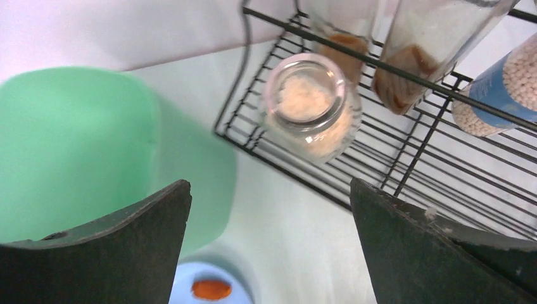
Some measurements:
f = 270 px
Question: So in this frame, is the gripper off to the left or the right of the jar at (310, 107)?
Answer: Left.

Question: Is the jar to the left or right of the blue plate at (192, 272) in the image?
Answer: Right.

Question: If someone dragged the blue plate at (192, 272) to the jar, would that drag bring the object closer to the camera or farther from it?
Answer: Closer.

